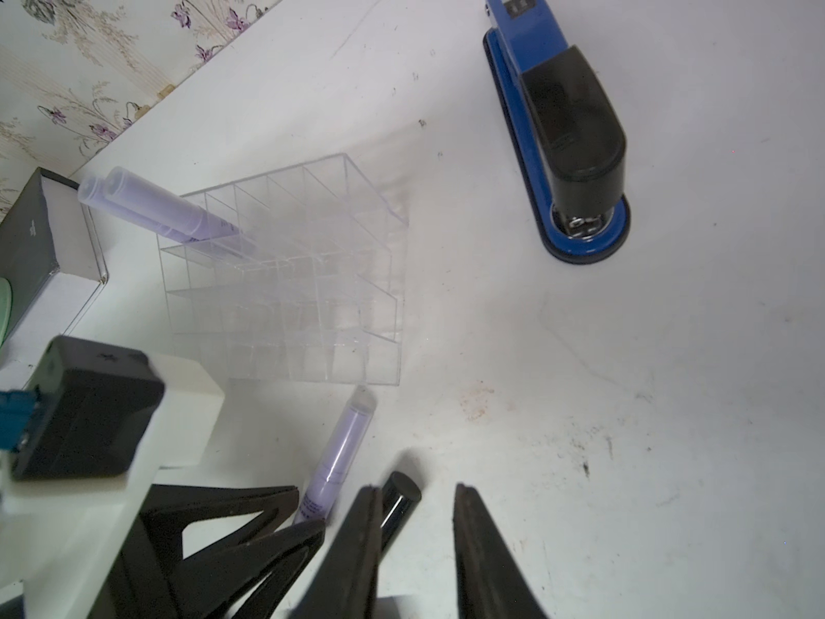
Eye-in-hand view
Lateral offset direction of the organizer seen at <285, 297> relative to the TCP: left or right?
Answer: left
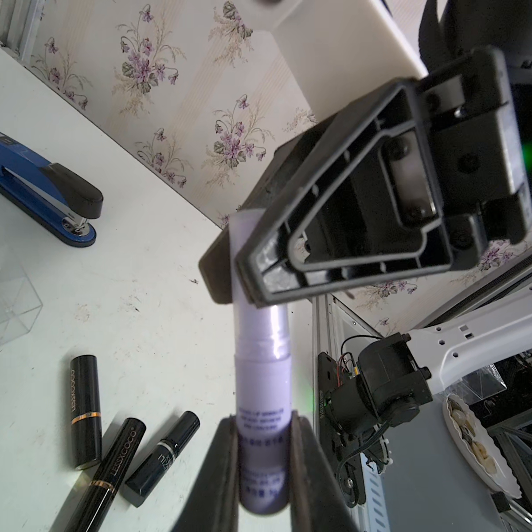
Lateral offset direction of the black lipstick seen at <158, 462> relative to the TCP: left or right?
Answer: left
